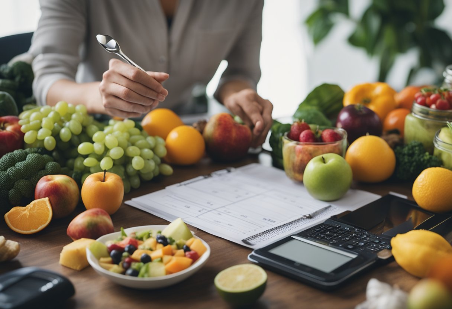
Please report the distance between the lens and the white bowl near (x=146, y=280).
0.787 metres.
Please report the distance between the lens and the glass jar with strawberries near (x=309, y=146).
1.082 metres.
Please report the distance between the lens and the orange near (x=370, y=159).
1.082 metres.
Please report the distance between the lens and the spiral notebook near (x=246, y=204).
1.028 metres.
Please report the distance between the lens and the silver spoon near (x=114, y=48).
1.048 metres.
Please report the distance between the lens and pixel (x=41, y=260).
0.873 metres.
